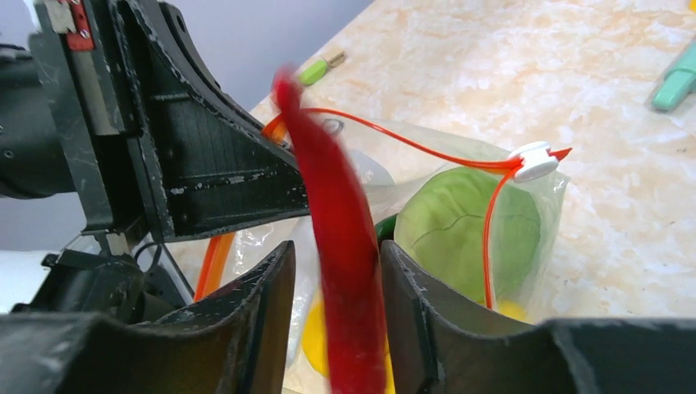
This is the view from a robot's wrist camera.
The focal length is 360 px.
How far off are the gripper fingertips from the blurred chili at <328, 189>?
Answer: 3 centimetres
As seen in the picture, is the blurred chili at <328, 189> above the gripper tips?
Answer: yes
